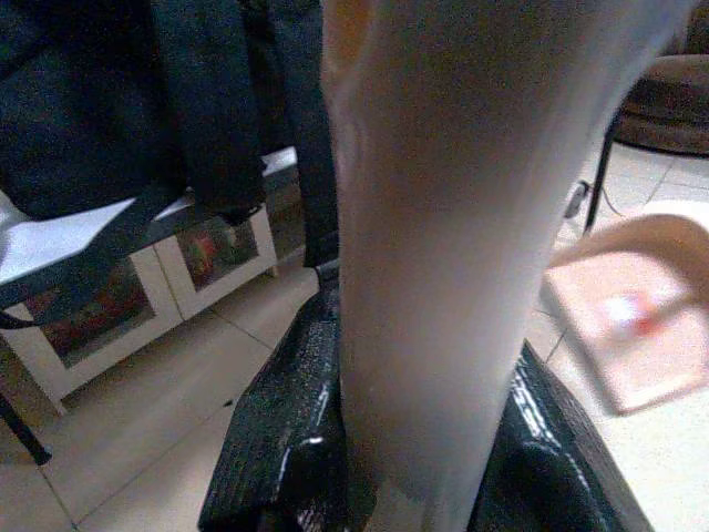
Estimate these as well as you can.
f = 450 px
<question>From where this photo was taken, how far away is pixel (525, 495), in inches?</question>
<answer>Roughly 2.2 in from the viewpoint.</answer>
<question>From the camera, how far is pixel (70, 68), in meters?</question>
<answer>Around 0.275 m.</answer>
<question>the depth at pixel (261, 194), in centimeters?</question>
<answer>Approximately 28.4 cm.</answer>
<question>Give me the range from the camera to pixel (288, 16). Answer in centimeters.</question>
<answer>Estimated at 25.5 cm.</answer>
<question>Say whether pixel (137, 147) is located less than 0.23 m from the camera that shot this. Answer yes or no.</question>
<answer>no</answer>
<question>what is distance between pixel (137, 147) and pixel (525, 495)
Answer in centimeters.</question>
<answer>Somewhere around 32.2 cm.</answer>
